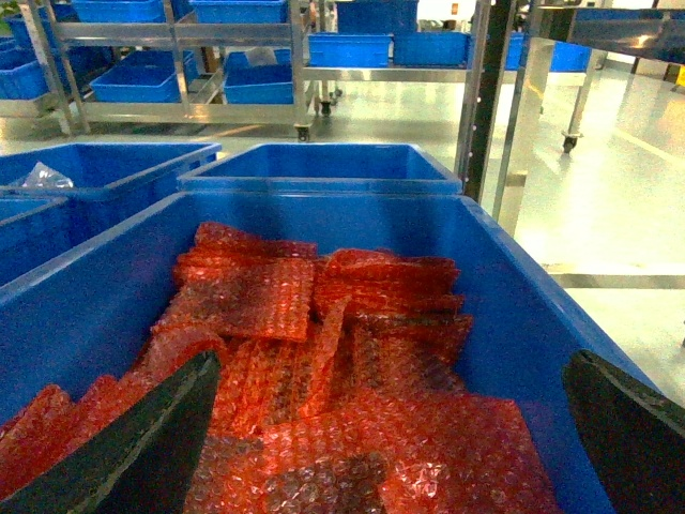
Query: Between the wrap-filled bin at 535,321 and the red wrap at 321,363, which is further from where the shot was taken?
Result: The red wrap
